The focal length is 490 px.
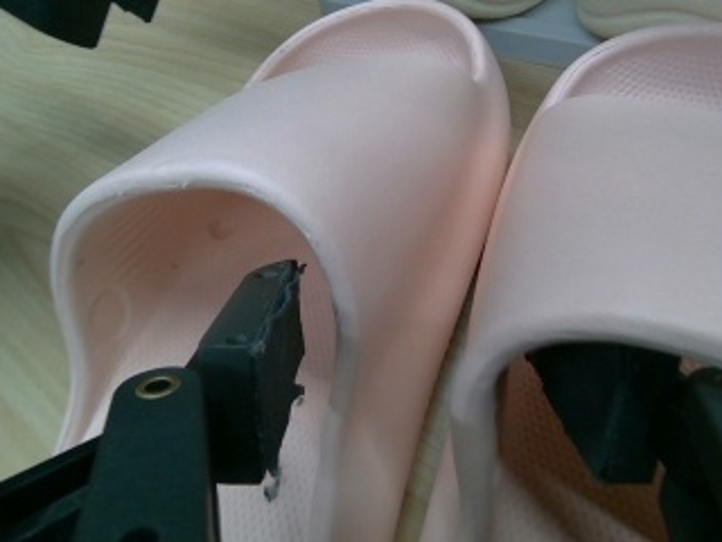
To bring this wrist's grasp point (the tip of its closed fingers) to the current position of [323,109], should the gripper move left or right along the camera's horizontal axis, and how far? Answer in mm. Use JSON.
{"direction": "left", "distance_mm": 21}

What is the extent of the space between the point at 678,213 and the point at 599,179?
16 mm

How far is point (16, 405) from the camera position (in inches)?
7.06

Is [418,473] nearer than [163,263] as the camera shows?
Yes

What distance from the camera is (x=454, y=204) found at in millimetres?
119

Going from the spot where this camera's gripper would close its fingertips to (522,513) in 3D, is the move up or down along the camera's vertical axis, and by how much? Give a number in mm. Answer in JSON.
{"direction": "down", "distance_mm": 45}

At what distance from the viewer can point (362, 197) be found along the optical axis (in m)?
0.09

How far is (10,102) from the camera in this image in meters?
0.28

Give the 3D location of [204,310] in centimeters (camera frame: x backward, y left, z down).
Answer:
(-16.0, 5.0, 1.3)

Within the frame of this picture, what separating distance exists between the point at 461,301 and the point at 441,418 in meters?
0.04

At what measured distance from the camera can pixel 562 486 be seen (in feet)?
0.34

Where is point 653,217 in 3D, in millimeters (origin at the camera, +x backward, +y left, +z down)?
(-77, -47, -9)

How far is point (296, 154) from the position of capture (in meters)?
0.09

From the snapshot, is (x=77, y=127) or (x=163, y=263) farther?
(x=77, y=127)

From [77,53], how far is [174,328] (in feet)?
0.76

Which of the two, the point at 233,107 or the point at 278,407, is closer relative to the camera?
the point at 278,407

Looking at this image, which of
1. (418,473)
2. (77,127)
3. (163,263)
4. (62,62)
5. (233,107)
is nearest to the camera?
(233,107)

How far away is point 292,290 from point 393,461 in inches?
1.67

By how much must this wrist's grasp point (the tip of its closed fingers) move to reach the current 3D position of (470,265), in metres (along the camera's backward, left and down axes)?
(-0.016, -0.017, -0.008)

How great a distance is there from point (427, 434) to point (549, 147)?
0.270ft

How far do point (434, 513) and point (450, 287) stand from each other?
60mm

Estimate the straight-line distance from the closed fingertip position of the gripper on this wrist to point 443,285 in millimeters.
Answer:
8

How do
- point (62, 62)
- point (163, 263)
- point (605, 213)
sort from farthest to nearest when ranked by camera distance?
point (62, 62), point (163, 263), point (605, 213)

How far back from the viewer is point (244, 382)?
0.233 feet

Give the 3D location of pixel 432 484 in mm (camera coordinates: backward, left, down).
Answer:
(-131, -19, 57)

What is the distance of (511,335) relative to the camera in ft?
0.22

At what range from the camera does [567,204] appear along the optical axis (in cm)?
7.9
